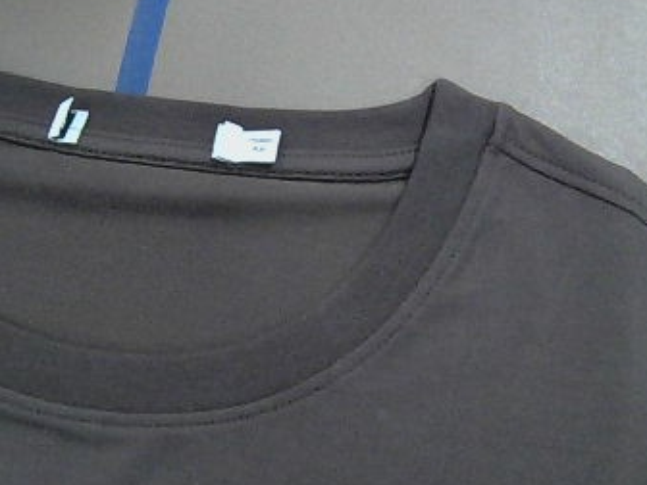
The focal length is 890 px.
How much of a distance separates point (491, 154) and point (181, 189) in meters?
0.090

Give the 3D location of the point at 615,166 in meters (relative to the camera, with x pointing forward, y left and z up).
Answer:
(0.263, -0.082, 0.021)

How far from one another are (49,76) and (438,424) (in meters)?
0.158

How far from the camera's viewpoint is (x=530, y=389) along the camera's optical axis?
0.779 ft

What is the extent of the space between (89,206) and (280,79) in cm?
7.0

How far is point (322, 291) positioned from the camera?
0.248m

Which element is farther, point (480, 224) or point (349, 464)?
point (480, 224)

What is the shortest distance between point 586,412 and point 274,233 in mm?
97

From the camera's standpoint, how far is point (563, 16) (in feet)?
0.934

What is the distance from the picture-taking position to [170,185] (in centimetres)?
26.0

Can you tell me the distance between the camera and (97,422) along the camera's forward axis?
9.12 inches

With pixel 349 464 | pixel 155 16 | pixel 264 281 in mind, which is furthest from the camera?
pixel 155 16

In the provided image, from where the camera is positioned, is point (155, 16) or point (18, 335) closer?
point (18, 335)

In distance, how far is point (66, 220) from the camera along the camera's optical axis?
25.6 cm

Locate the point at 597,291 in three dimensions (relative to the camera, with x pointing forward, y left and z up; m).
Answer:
(0.249, -0.074, -0.014)

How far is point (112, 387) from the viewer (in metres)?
0.236

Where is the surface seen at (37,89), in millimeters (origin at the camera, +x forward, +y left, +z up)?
(272, 88, 47)

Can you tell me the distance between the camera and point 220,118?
10.60 inches

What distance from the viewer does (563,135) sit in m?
0.267

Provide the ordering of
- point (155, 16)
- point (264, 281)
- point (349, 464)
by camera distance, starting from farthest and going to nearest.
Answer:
point (155, 16), point (264, 281), point (349, 464)

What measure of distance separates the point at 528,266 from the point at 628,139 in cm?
5.1

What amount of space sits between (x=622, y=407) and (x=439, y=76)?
110mm
